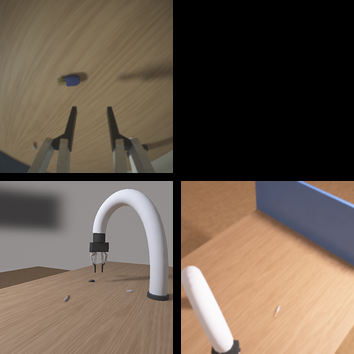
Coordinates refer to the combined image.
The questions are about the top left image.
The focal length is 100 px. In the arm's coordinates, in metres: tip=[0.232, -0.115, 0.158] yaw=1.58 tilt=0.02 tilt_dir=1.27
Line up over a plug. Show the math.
Plug: at (69, 80)
Spot straight below the gripper: (91, 85)
Error right in the image ≈ -0.035 m
Error up in the image ≈ 0.017 m
Image right, in the arm's axes = (cos(yaw), sin(yaw)) = (cos(1.58), sin(1.58)) = (-0.009, 1.000)
Image up, in the arm's axes = (-sin(yaw), cos(yaw)) = (-1.000, -0.009)
Move = error right · image right + error up · image up = -0.035 · (-0.009, 1.000) + 0.017 · (-1.000, -0.009) = (-0.017, -0.035) m
Target = tip + move = (0.232, -0.115) + (-0.017, -0.035) = (0.215, -0.150) m
Length of the move = √((-0.017)² + (-0.035)²) = 0.039 m
Lined up before the move (within 0.02 m)? 0.039 ≥ 0.02, so no
